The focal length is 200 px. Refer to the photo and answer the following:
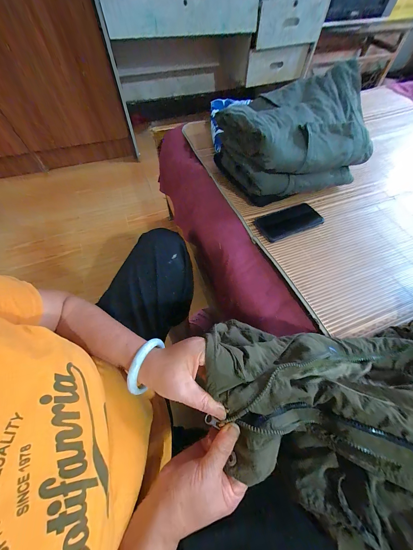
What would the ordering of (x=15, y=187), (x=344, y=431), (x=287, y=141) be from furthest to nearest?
(x=15, y=187), (x=287, y=141), (x=344, y=431)

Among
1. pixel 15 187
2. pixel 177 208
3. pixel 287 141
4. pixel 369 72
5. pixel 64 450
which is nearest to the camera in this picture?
pixel 64 450

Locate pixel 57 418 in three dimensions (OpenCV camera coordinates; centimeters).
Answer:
(-13.7, 13.3, 18.4)

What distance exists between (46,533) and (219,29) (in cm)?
143.3

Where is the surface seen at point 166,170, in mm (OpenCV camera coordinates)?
(-137, -360, 685)

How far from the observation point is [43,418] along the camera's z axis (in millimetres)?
178

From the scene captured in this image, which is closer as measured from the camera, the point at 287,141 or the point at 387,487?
the point at 387,487

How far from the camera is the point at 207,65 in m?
1.228

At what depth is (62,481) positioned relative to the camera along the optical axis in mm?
165

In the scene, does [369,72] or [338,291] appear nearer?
[338,291]

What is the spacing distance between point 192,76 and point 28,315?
5.835 ft

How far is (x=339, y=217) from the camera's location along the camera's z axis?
506mm

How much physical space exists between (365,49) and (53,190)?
2.267m

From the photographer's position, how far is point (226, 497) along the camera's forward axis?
0.703 feet

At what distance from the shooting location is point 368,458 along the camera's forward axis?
0.779 ft

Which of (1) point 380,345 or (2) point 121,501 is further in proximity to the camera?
(1) point 380,345

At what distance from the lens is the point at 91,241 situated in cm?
106.6

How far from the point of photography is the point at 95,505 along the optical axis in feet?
0.575

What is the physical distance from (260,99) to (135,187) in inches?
36.54

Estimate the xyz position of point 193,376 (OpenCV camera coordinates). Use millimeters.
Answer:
(-16, 125, 247)

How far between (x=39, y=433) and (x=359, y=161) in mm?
727

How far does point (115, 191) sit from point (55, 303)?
1.079 m

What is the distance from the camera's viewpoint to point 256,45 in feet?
3.037
